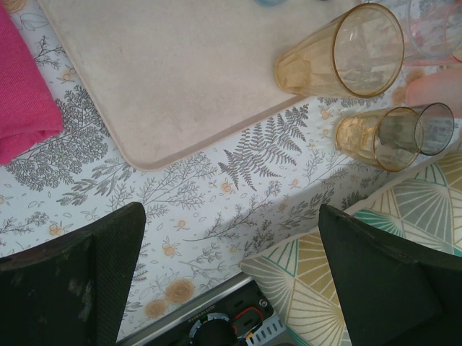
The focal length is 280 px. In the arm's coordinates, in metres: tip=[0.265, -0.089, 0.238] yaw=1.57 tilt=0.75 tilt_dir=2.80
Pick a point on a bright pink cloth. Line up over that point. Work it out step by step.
Bright pink cloth: at (31, 118)
Spot straight below the gripper: (181, 160)
Offset right in the picture ≈ -0.153 m
Offset up in the picture ≈ 0.052 m
Picture right, in the arm's axes = (cos(yaw), sin(yaw)) = (cos(1.57), sin(1.57)) = (0.001, 1.000)
Picture up, in the arm's axes = (-sin(yaw), cos(yaw)) = (-1.000, 0.001)
Move = offset right × picture right + offset up × picture up = -0.153 × (0.001, 1.000) + 0.052 × (-1.000, 0.001) = (-0.052, -0.153) m
Goal = tip + move = (0.265, -0.089) + (-0.052, -0.153) = (0.213, -0.242) m
Length of the move = √((-0.052)² + (-0.153)²) = 0.162 m
Lined up before moving (within 0.02 m)? 0.162 ≥ 0.02, so no
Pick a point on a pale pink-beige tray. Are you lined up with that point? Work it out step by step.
Pale pink-beige tray: at (175, 72)
Spot straight below the gripper: (181, 160)
Offset right in the picture ≈ -0.002 m
Offset up in the picture ≈ 0.107 m
Picture right, in the arm's axes = (cos(yaw), sin(yaw)) = (cos(1.57), sin(1.57)) = (0.001, 1.000)
Picture up, in the arm's axes = (-sin(yaw), cos(yaw)) = (-1.000, 0.001)
Move = offset right × picture right + offset up × picture up = -0.002 × (0.001, 1.000) + 0.107 × (-1.000, 0.001) = (-0.107, -0.002) m
Goal = tip + move = (0.265, -0.089) + (-0.107, -0.002) = (0.158, -0.091) m
Length of the move = √((-0.107)² + (-0.002)²) = 0.107 m
Lined up (within 0.02 m)? 0.107 ≥ 0.02, so no
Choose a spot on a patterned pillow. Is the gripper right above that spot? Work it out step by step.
Patterned pillow: at (419, 209)
Spot straight below the gripper: (181, 160)
Offset right in the picture ≈ 0.295 m
Offset up in the picture ≈ -0.066 m
Picture right, in the arm's axes = (cos(yaw), sin(yaw)) = (cos(1.57), sin(1.57)) = (0.001, 1.000)
Picture up, in the arm's axes = (-sin(yaw), cos(yaw)) = (-1.000, 0.001)
Move = offset right × picture right + offset up × picture up = 0.295 × (0.001, 1.000) + (-0.066) × (-1.000, 0.001) = (0.066, 0.295) m
Goal = tip + move = (0.265, -0.089) + (0.066, 0.295) = (0.331, 0.206) m
Length of the move = √(0.066² + 0.295²) = 0.302 m
Lined up (within 0.02 m)? 0.302 ≥ 0.02, so no
